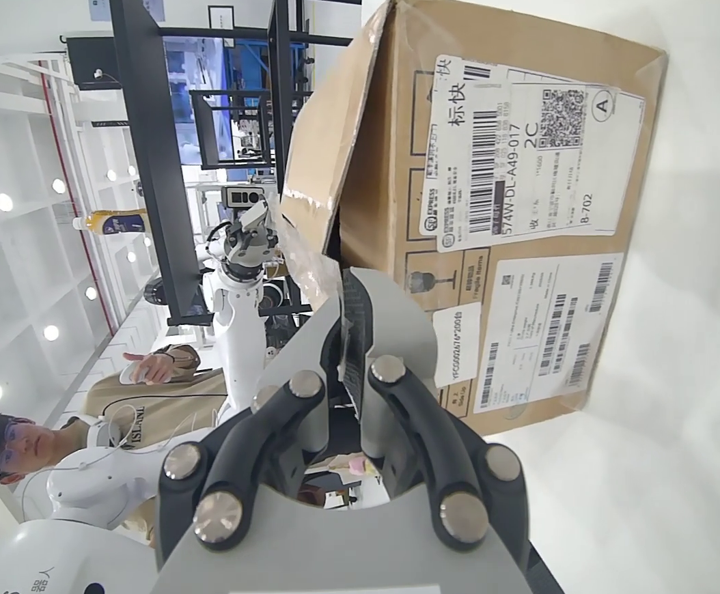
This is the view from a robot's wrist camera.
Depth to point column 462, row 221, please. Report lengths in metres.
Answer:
Around 0.161 metres.
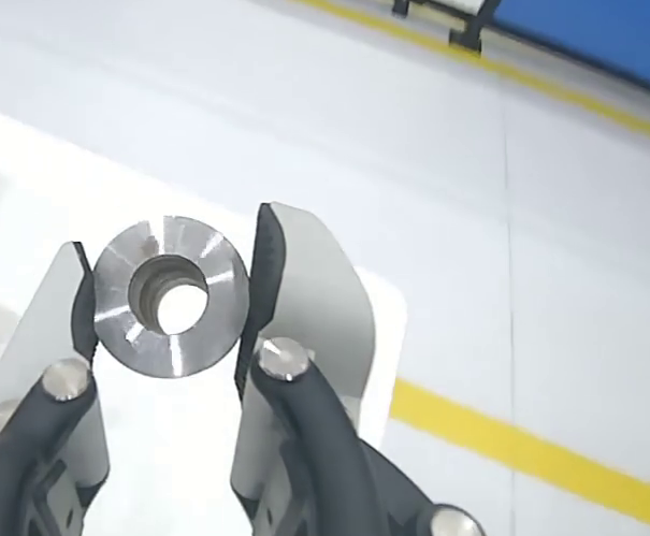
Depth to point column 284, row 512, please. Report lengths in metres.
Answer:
Around 0.086 metres.
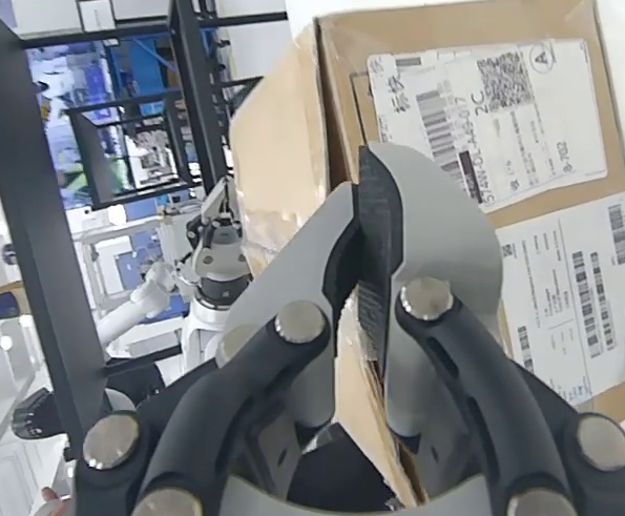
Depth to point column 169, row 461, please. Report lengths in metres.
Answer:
Around 0.072 metres.
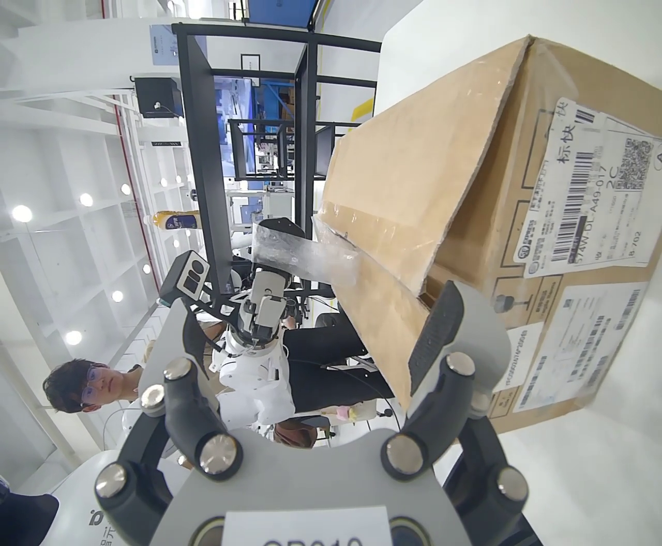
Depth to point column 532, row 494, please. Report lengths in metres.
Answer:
Around 0.251 metres.
